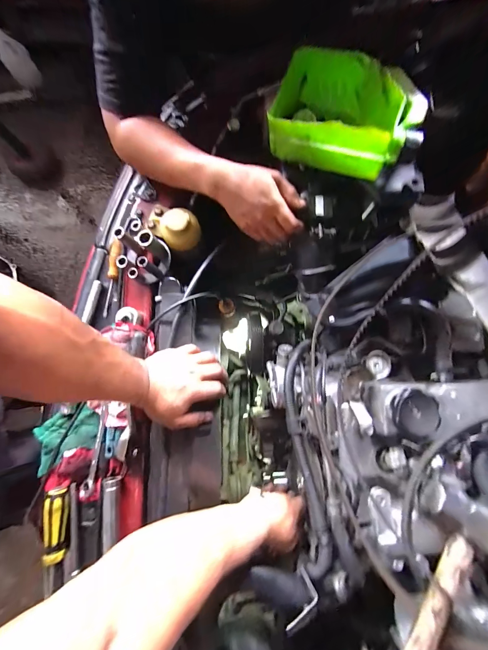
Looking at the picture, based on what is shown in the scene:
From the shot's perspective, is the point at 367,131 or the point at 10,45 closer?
the point at 367,131

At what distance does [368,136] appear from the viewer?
0.384m

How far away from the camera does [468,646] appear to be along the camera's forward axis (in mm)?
331

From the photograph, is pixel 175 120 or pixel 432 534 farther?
pixel 175 120

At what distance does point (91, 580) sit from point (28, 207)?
76.91 inches

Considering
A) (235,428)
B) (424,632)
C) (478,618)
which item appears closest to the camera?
(424,632)

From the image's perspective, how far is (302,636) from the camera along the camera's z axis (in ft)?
1.664

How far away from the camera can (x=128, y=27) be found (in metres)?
0.447

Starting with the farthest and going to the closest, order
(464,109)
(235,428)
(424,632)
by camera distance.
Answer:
(235,428), (464,109), (424,632)

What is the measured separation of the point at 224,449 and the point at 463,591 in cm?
81.2

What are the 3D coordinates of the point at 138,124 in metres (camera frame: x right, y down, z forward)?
(-0.180, -0.342, 0.479)

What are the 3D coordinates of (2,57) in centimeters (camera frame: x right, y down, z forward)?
(-152.3, -168.8, 177.2)

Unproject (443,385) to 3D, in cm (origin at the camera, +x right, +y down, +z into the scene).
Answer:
(30.3, 9.3, 42.8)

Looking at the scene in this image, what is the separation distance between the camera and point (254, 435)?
879 millimetres

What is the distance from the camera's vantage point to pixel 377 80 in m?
0.410

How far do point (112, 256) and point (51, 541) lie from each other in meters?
0.481

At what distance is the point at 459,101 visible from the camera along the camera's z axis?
530 mm

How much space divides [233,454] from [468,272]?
0.857 metres

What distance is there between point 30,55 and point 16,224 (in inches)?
38.73

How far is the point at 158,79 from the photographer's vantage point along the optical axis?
1.896 ft

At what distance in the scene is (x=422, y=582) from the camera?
35.4cm

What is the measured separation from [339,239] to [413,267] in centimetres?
17.3

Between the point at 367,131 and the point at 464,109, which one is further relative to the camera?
the point at 464,109
